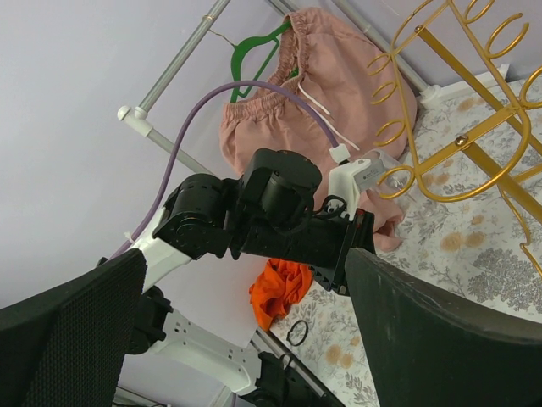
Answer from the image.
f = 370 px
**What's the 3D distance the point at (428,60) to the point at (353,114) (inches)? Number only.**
9.1

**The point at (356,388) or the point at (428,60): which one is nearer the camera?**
point at (356,388)

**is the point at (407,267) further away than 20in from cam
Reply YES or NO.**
YES.

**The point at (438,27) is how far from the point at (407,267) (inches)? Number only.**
19.4

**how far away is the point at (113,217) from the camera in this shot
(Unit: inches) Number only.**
32.4

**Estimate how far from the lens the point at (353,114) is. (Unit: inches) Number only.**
32.1

